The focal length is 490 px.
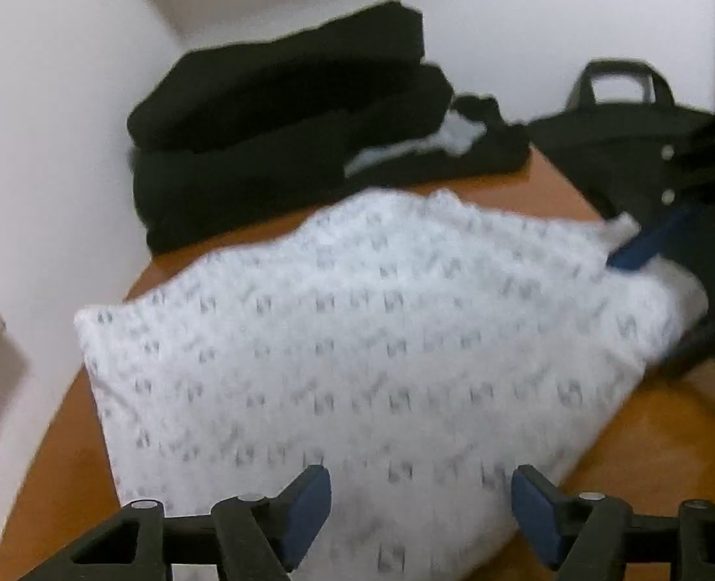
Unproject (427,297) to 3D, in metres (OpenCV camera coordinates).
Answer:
(0.036, 0.003, 0.250)

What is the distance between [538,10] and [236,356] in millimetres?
686

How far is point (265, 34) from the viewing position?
2.148 ft

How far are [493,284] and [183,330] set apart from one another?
176 mm

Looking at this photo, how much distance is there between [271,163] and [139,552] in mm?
410

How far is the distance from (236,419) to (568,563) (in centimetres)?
17.4

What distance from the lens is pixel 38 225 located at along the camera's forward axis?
0.34 metres

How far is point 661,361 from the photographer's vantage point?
0.19 meters

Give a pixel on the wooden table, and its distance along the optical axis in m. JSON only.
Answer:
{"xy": [691, 453], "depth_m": 0.156}

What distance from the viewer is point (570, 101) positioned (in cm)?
69.6

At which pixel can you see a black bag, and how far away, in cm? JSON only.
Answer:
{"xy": [613, 117], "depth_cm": 64.4}

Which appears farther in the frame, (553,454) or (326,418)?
(326,418)

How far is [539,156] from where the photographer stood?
0.46 meters

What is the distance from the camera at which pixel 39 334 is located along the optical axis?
31.5 cm

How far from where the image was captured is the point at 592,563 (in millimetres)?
65

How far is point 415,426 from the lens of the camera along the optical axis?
0.596 ft

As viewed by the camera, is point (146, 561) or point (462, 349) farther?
point (462, 349)

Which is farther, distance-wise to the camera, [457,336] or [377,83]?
[377,83]

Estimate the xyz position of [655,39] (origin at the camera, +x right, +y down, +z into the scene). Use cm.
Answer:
(46.7, -44.1, 62.4)
